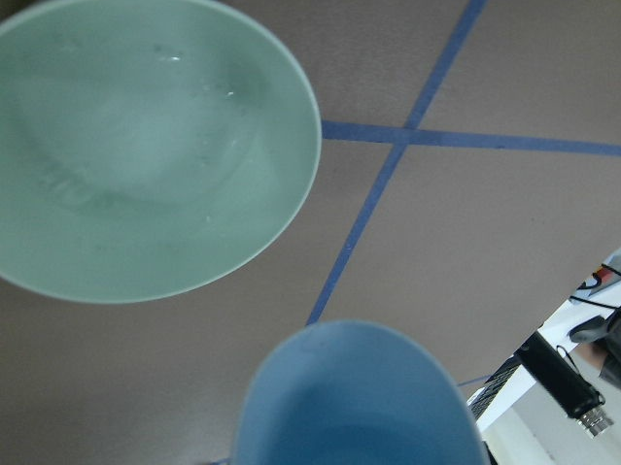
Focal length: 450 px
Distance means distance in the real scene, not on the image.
The distance of point 4,178 from point 69,133 is about 27 millimetres.
Of point 496,79 and point 4,178, the camera is closer to point 4,178.
The z-distance from the camera to point 157,203 is 199 millimetres.
In this image, the depth of point 52,384 is roughly 268 millimetres.
From the viewpoint of this photo, point 258,400 is 170 millimetres away.
